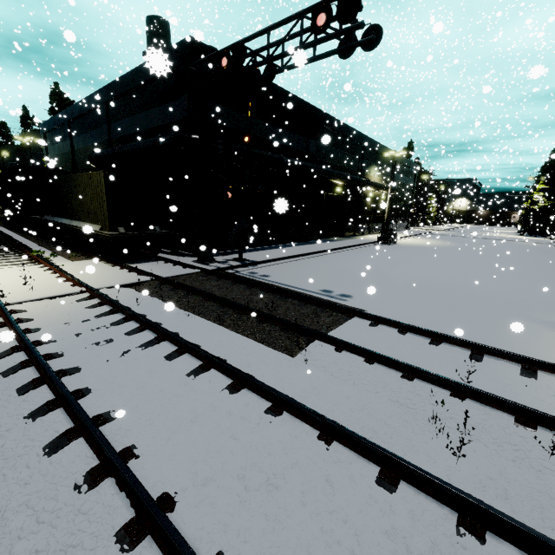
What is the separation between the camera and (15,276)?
1031cm

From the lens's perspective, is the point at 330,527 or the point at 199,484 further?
the point at 199,484

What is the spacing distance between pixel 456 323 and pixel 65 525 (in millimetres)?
9432

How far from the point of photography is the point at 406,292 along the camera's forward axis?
447 inches

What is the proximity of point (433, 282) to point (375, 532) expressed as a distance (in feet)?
41.7

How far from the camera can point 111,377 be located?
4781 mm

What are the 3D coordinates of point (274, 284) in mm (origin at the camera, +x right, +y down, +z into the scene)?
(-126, 306, 11508)

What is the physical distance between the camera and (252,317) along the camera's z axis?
25.5ft

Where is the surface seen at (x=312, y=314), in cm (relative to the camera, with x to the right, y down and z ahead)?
(105, 110, 831)

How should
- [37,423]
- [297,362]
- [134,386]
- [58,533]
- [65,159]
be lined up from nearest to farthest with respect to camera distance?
1. [58,533]
2. [37,423]
3. [134,386]
4. [297,362]
5. [65,159]

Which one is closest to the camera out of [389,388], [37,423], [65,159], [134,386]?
[37,423]

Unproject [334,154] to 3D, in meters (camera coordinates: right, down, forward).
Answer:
(5.47, -11.82, 26.73)

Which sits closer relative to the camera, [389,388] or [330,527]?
[330,527]

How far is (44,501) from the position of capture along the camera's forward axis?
9.39ft

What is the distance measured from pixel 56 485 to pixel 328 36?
36.7ft

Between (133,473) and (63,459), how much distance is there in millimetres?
1057

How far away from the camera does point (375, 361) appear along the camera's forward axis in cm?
570

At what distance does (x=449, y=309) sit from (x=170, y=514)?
9907 millimetres

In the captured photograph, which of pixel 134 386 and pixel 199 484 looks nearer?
pixel 199 484

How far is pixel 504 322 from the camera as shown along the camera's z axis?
340 inches

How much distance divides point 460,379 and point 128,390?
5.96 meters

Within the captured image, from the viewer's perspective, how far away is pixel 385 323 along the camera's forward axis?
25.0ft

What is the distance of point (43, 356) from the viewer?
5.18 metres
